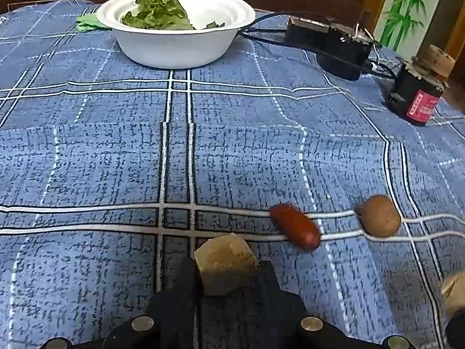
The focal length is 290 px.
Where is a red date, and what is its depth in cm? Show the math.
Location: (295, 226)
Opposite edges: (275, 205), (317, 247)
Span in the image = sqrt((317 - 275)^2 + (247 - 205)^2) = 59 px
Actual span ≈ 3.1 cm
Depth = focal length * actual span / span in the image = 290 * 3.1 / 59 = 15.2 cm
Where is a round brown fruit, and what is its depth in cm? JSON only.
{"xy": [380, 216], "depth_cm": 14.2}
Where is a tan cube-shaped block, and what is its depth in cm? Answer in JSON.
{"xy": [225, 269], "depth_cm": 11.3}
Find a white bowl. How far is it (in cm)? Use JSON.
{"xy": [176, 46], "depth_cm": 21.2}
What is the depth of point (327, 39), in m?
0.268
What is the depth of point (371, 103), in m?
0.265
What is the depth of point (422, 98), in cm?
23.2
